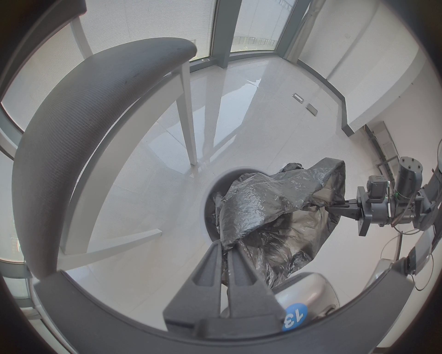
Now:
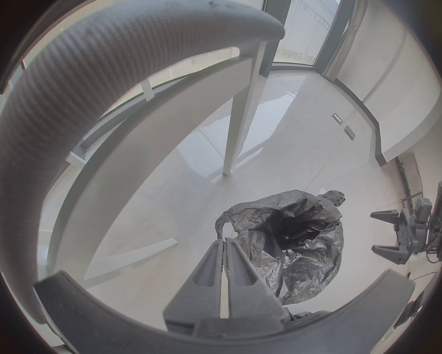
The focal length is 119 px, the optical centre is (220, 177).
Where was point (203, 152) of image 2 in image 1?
[171, 149]
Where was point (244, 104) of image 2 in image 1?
[186, 107]
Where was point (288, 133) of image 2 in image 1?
[248, 119]
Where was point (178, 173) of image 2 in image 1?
[152, 171]
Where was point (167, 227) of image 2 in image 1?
[150, 220]
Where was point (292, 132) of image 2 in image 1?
[252, 117]
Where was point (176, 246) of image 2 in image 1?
[161, 235]
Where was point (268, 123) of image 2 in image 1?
[229, 113]
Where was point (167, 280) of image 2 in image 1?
[160, 268]
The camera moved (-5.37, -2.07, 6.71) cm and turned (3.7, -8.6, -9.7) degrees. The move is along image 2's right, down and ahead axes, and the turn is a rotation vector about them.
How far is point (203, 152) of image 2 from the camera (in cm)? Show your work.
Same point in image 1: (171, 149)
Lens distortion: small
Without the rotation = (171, 149) rotated by (-3.7, 8.6, 9.7) degrees = (196, 152)
Disparity in x = 196 - 203 = -7 px, too small to triangulate
Depth by eye ≈ 49.9 cm
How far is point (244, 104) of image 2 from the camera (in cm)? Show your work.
Same point in image 1: (186, 107)
Lens distortion: too large to triangulate
Depth by eye ≈ 17.9 cm
